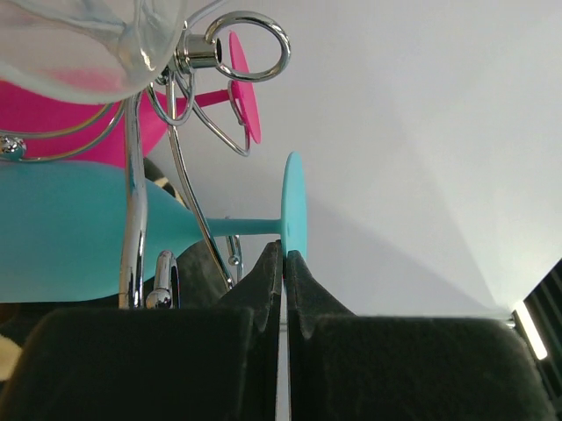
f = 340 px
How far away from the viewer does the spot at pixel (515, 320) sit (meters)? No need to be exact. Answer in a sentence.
Along the camera's viewing axis, the spot at pixel (515, 320) is 0.97 m out.
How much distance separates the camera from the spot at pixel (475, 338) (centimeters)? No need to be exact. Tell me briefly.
The spot at pixel (475, 338) sits 3 cm from the camera.
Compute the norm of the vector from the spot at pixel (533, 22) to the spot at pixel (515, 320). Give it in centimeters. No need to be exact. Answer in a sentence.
From the spot at pixel (533, 22) to the spot at pixel (515, 320) it is 87 cm.
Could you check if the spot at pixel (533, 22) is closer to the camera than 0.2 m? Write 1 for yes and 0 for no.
0
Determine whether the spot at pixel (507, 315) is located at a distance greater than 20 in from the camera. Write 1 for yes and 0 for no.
1
